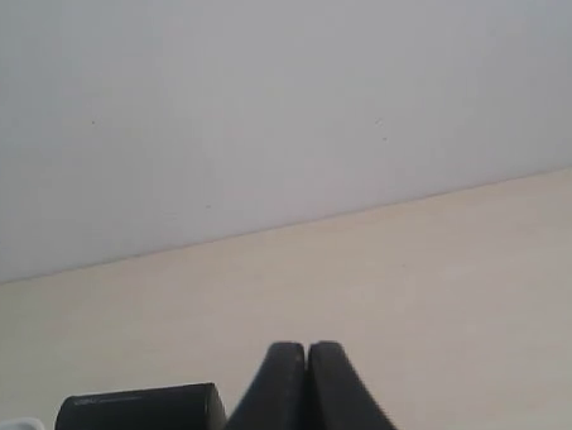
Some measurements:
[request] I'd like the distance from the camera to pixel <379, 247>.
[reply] 613mm
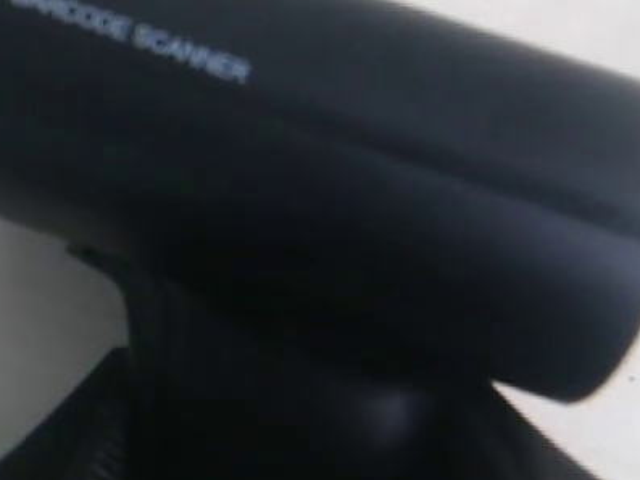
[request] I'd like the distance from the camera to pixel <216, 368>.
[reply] 100mm
